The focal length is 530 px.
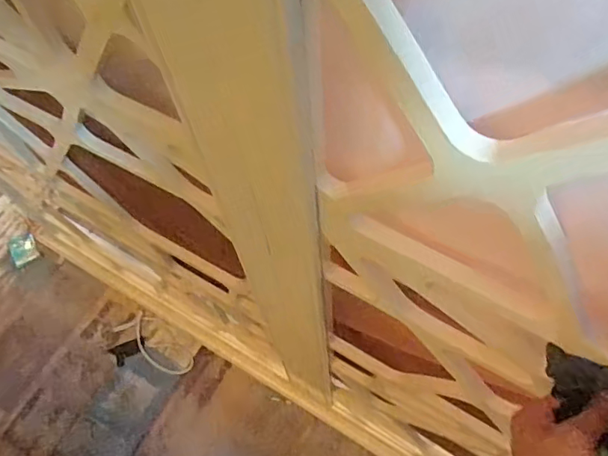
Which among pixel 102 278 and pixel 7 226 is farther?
pixel 7 226

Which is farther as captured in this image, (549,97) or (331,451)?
(331,451)

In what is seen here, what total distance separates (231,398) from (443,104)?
119.2 cm

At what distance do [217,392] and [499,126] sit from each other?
46.88 inches

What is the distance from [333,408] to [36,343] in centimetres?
81.8

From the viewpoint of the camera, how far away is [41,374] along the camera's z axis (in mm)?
1384

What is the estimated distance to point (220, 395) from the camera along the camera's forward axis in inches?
52.61

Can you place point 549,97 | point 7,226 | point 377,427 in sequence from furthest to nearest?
point 7,226, point 377,427, point 549,97

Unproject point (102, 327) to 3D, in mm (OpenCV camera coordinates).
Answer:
(-547, 272, 1434)

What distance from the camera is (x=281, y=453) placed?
1.281 m

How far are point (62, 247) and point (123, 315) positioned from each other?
281 millimetres

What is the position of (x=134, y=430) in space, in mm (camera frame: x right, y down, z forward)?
(-428, 510, 1329)

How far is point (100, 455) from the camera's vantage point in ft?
4.261

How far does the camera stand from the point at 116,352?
4.618 feet

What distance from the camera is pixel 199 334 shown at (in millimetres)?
1393

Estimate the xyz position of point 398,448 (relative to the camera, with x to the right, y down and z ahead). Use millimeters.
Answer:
(216, 502, 1203)

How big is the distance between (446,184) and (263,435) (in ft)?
3.587

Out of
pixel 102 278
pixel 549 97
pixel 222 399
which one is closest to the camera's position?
pixel 549 97

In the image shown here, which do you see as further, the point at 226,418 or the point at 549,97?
the point at 226,418

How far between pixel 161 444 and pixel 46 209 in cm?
64.3

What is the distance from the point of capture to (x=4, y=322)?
1.441m

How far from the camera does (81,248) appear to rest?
1.446m

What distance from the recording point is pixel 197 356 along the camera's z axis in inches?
54.74
